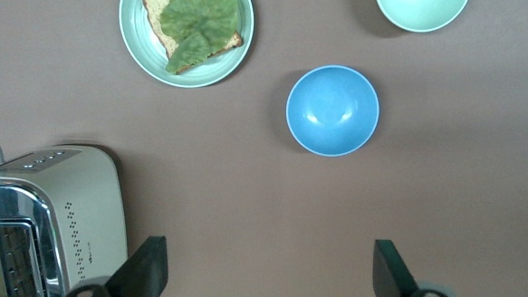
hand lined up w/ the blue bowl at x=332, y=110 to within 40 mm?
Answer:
No
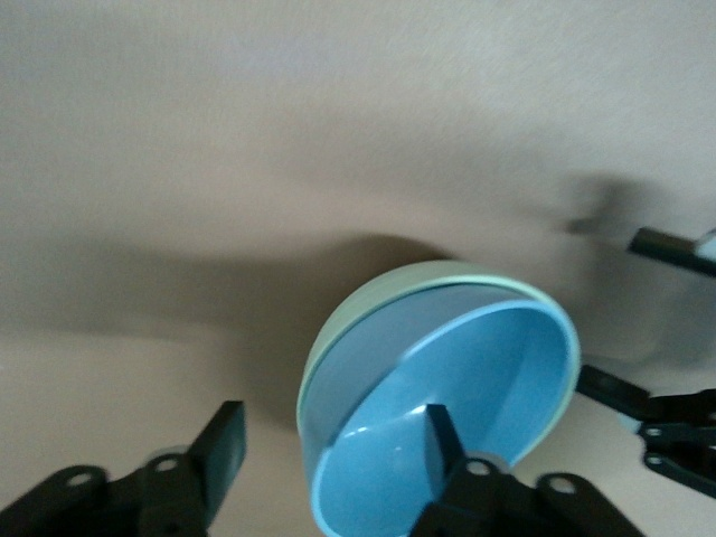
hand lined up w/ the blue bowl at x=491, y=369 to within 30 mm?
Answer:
No
